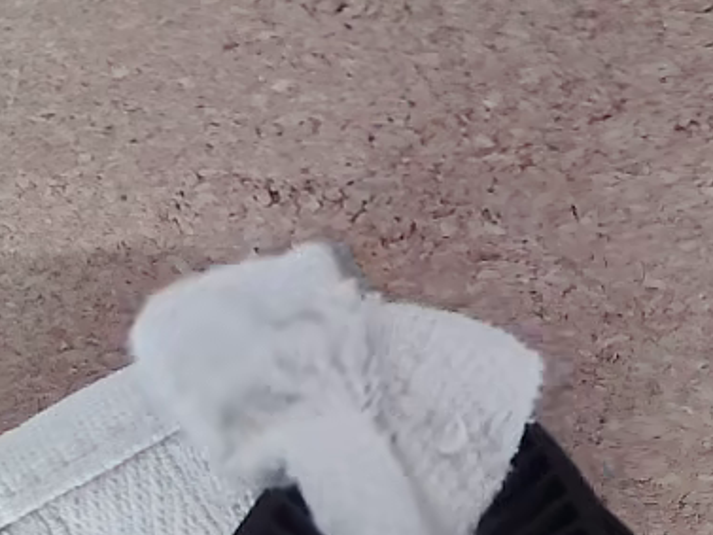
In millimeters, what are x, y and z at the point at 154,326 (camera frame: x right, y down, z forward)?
(-25, 7, 129)

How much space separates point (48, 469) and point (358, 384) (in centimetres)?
4.3

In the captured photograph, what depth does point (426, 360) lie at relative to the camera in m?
0.125

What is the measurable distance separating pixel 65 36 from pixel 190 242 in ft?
0.107

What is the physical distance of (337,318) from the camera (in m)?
0.126

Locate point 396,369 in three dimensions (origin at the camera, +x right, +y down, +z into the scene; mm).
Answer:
(5, 12, 125)

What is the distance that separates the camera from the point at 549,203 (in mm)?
123

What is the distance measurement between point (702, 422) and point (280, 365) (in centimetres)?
5.2

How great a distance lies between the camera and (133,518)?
0.129 meters

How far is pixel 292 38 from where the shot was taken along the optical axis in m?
0.125

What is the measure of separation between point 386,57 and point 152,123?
30 millimetres

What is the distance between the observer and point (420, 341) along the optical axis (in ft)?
0.411

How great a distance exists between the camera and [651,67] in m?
0.120

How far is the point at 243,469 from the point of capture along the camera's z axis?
125 mm

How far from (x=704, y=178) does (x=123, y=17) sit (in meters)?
0.075

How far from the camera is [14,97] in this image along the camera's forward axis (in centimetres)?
13.0

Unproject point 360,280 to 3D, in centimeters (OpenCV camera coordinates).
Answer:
(0.0, 0.2, 12.6)

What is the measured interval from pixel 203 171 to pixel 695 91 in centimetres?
6.1
